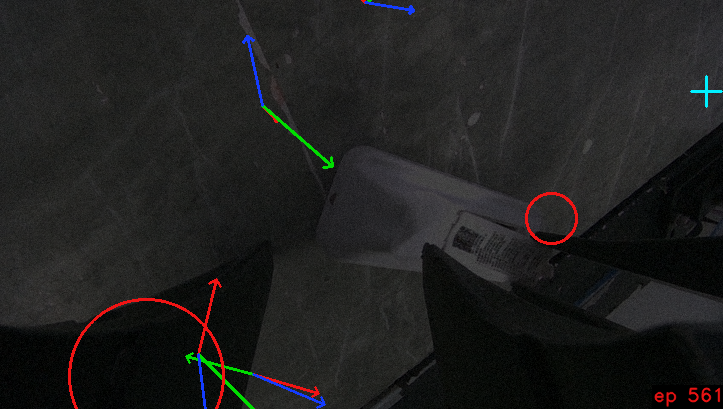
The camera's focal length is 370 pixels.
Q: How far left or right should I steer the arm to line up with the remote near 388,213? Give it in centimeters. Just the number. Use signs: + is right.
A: 1.7
